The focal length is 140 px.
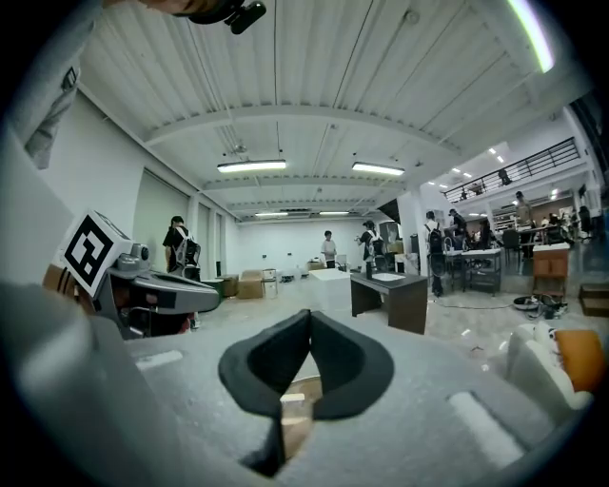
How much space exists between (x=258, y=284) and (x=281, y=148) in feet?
10.71

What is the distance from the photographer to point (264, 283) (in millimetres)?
3944

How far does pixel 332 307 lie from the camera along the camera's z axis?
2519 millimetres

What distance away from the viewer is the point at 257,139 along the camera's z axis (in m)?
2.05

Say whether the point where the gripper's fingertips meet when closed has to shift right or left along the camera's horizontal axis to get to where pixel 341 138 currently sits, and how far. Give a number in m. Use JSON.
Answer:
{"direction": "right", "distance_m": 0.584}

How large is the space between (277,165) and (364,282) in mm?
2282

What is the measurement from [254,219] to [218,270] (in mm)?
2275

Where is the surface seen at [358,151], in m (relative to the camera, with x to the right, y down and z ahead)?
(1.002, -1.761, 2.533)

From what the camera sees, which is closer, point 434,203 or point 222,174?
point 222,174

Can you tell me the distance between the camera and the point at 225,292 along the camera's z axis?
11.634 ft

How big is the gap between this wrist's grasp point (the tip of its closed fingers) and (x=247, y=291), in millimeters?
4067

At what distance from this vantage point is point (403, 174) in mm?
3342

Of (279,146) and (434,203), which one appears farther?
(434,203)

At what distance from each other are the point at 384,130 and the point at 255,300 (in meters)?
4.42

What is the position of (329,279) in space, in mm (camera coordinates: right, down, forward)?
(407, 726, 2621)

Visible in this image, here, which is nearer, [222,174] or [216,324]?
[216,324]

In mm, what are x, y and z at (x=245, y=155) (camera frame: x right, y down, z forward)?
(-1040, -1427, 2127)

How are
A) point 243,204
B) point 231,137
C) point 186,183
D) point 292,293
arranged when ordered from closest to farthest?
point 231,137 → point 186,183 → point 292,293 → point 243,204

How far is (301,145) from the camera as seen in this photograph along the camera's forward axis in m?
2.32

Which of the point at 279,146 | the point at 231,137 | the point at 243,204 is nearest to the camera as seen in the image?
the point at 231,137

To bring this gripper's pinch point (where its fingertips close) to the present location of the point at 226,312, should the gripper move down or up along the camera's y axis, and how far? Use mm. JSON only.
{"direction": "down", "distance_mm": 1450}

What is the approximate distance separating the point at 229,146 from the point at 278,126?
96.0 centimetres

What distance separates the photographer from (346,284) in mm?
2616

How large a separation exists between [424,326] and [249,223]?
5.46 metres

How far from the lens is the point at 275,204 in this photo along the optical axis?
4.99 m

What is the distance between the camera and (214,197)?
12.451 feet

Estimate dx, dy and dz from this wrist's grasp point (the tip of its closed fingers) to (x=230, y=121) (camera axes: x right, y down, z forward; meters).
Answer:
(-0.962, -1.551, 1.281)
